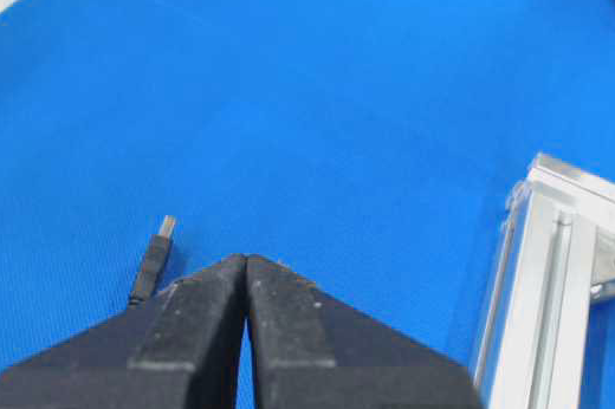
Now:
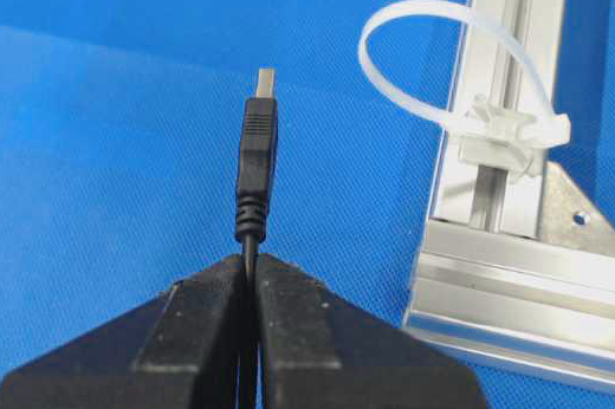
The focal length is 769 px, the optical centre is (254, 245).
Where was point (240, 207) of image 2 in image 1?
out of view
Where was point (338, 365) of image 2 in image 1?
on the gripper
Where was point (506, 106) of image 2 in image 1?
out of view
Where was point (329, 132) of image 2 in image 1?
out of view
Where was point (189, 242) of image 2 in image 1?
out of view
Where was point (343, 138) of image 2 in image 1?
out of view
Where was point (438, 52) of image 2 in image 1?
out of view
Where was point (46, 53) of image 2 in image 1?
out of view
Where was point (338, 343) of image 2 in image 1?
on the gripper
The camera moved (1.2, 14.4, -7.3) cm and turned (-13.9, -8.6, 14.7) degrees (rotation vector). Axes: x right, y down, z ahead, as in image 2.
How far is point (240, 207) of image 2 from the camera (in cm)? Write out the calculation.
Same point in image 1: out of view, so can't triangulate
Depth ≈ 16.0 cm
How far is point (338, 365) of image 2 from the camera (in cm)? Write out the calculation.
Same point in image 1: it moves with the camera, so can't triangulate
Depth ≈ 8.3 cm
